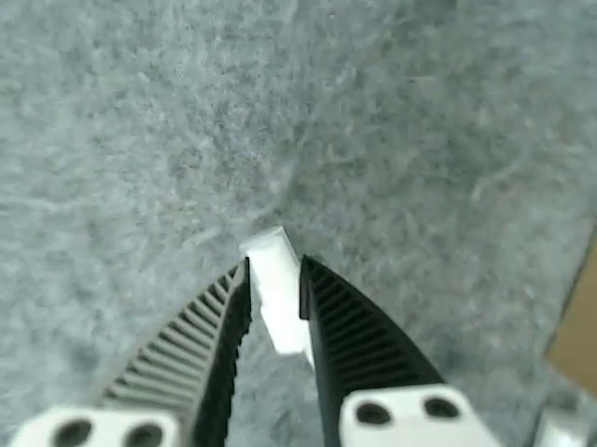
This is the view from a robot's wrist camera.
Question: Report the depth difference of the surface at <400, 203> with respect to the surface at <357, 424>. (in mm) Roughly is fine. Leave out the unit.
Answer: 78

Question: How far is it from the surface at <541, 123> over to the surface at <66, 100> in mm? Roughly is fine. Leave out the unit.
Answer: 162

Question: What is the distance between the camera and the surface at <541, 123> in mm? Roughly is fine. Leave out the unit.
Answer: 147

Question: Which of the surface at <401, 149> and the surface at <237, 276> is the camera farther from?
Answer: surface at <401, 149>

